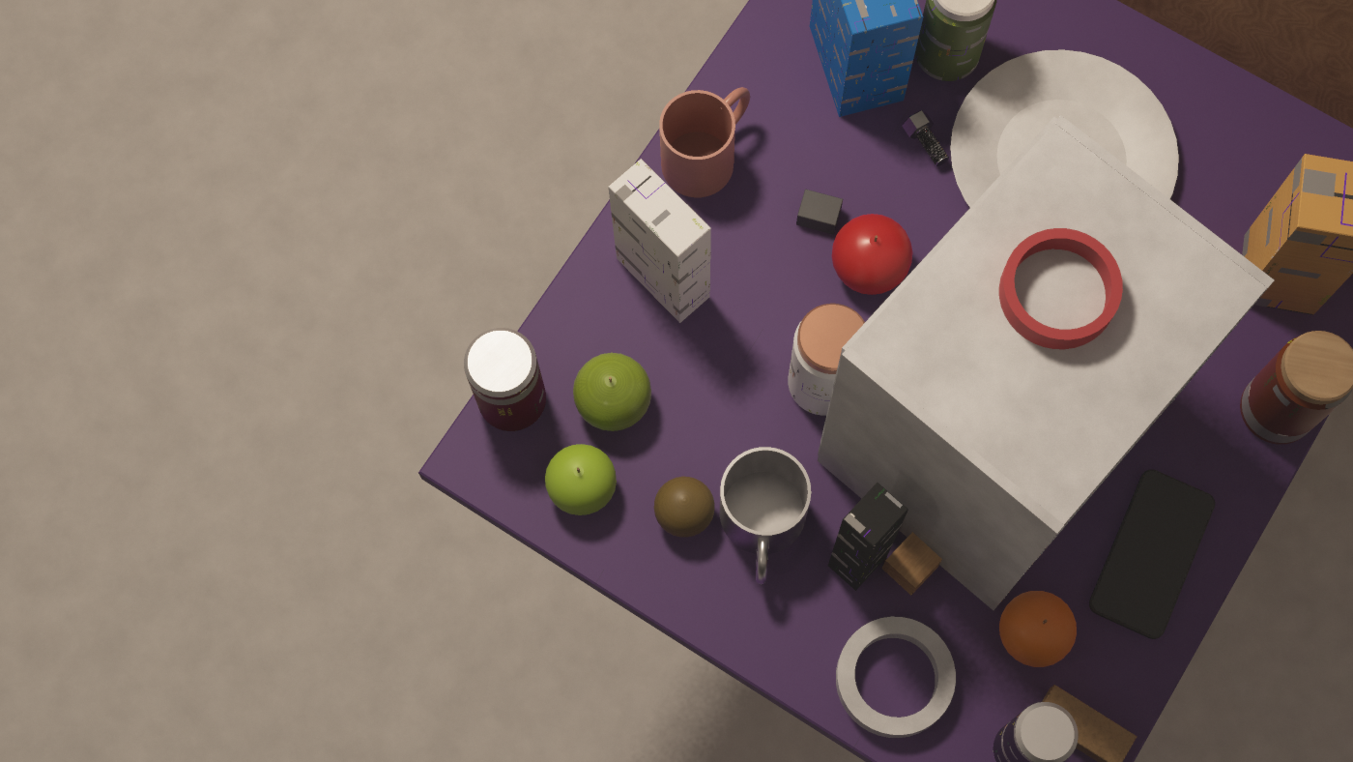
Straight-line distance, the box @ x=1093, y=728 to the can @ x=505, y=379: 2.0 feet.
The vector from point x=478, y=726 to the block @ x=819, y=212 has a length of 3.4 feet.
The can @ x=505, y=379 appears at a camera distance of 5.6 feet.
